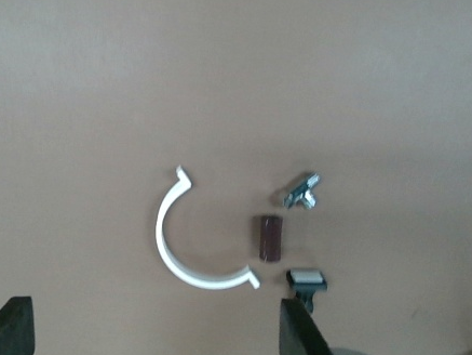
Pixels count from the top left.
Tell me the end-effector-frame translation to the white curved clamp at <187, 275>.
right: 0.016m, down: 0.130m and forward: 0.412m
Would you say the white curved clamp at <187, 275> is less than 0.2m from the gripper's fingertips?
no
